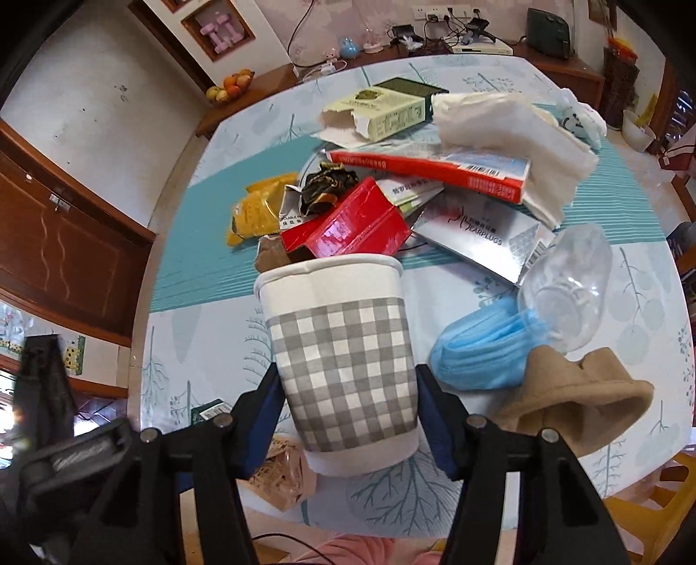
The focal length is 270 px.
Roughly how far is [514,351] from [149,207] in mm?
2443

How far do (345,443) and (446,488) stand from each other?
0.368 ft

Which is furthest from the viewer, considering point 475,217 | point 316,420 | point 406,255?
point 406,255

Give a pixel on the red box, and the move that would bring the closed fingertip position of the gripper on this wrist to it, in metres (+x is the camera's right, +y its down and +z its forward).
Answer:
(440, 172), offset (0.061, -0.123, 0.030)

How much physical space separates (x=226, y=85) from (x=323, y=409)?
4.770 ft

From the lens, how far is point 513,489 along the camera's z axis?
125mm

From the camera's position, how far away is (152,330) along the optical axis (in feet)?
0.95

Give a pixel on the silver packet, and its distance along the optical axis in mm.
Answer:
[483, 237], 170 mm

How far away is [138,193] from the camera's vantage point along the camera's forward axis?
1.51 meters

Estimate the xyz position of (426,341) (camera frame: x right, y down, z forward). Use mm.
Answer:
(55, 30, 183)

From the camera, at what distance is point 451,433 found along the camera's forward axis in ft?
0.23

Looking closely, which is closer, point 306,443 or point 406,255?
point 306,443

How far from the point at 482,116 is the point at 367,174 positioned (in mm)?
107

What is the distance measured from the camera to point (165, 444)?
0.199ft

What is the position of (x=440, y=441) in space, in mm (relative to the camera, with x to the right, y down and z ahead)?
(30, 47, 75)

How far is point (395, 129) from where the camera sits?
0.781ft

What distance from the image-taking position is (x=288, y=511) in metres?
0.17

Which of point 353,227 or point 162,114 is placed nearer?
point 353,227

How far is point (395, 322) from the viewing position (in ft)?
0.36

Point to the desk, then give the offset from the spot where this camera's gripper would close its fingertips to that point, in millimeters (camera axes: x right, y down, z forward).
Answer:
(200, 330), offset (-162, -3, 128)
